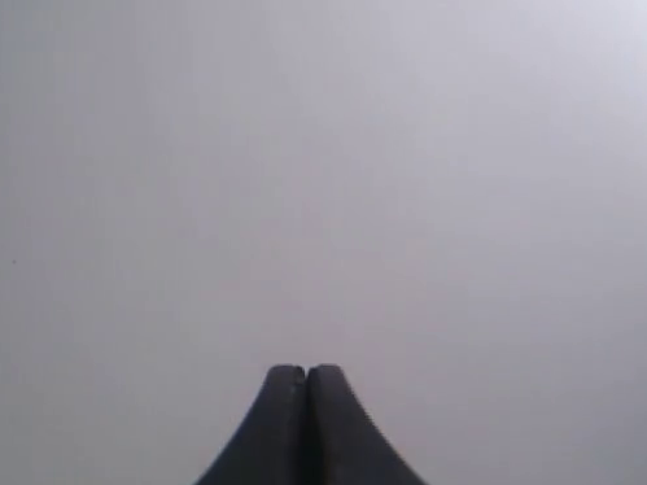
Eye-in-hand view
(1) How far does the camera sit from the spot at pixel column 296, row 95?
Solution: around 551 mm
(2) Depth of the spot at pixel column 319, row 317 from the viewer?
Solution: around 561 mm
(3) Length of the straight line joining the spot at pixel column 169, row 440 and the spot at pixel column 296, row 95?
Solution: around 319 mm
